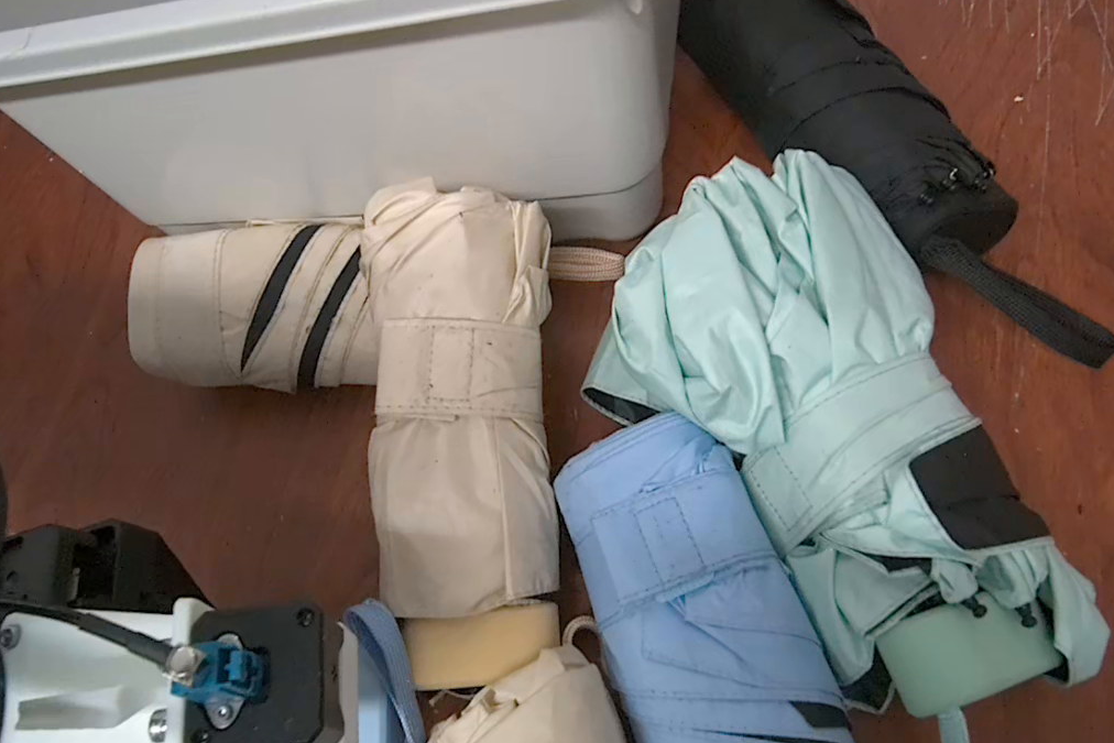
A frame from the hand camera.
Is the width of the tan umbrella located at [451, 249] above 9 cm?
a) No
b) Yes
Answer: a
real length of the tan umbrella located at [451, 249]?
a) 6.4 cm
b) 13.3 cm
Answer: b
The tan umbrella located at [451, 249] or the storage box located at [275, 1]: which one is farther away from the camera?
a) the storage box
b) the tan umbrella
Answer: b
